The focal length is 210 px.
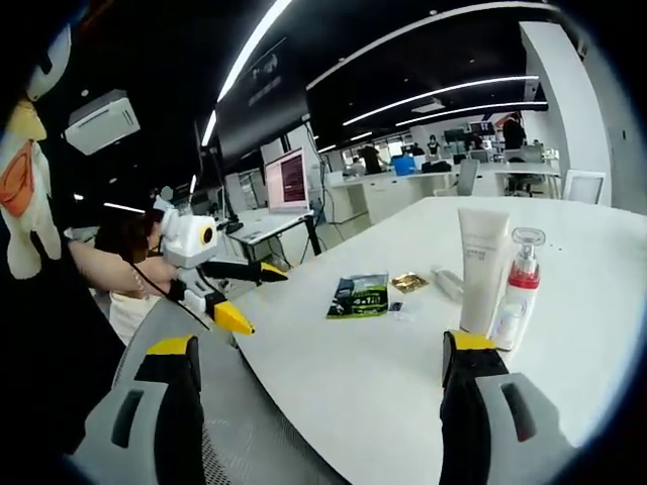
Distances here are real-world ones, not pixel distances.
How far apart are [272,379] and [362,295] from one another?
0.797 feet

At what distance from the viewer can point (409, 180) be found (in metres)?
2.540

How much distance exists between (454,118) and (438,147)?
0.983m

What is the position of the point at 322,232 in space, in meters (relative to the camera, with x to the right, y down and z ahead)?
(0.044, -0.189, 3.748)

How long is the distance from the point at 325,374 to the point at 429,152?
595.6 centimetres

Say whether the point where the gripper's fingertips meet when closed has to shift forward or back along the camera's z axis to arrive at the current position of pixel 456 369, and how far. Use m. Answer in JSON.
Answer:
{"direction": "back", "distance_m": 0.067}

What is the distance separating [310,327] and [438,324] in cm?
22.6

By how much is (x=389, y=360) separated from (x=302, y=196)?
62.9 cm

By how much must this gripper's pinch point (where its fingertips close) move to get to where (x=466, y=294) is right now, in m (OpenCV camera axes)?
(0.162, 0.005, 0.078)

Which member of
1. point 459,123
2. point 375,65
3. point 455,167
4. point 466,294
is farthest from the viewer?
point 459,123

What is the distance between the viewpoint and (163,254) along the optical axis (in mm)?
249

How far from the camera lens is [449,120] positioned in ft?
13.753

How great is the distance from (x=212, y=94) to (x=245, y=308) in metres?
3.234

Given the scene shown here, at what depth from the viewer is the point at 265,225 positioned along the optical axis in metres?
0.784

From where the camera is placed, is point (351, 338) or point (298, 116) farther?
point (298, 116)

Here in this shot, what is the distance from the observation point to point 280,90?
0.569 metres

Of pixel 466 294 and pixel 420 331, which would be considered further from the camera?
pixel 420 331

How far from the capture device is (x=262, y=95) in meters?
0.626

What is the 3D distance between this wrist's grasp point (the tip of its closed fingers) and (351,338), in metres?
0.221

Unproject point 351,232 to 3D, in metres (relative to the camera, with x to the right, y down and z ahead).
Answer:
(0.477, -0.167, 3.298)

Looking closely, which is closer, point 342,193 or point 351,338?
point 351,338

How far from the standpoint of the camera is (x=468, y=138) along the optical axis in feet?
12.571

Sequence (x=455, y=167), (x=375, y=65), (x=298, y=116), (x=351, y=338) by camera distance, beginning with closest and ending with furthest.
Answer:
(x=351, y=338) < (x=298, y=116) < (x=455, y=167) < (x=375, y=65)

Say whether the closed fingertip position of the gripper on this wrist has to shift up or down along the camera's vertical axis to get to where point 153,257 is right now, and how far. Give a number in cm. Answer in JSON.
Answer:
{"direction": "up", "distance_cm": 3.5}

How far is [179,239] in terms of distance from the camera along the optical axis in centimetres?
24.2

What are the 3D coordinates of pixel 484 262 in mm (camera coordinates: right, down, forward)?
(170, 19, 174)

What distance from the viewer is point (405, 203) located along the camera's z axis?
269.7cm
